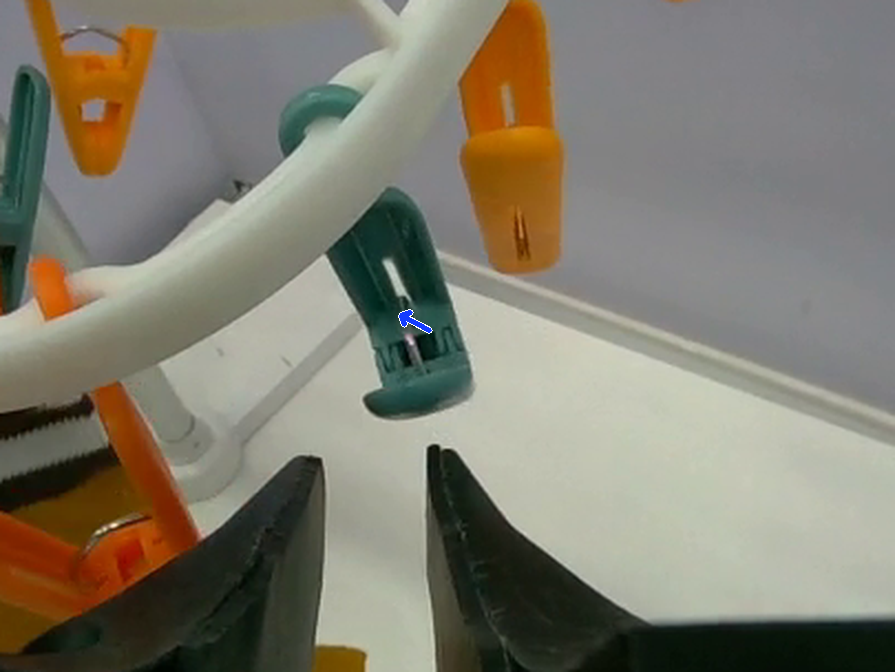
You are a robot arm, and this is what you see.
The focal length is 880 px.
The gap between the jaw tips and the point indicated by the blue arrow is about 0.03 m.
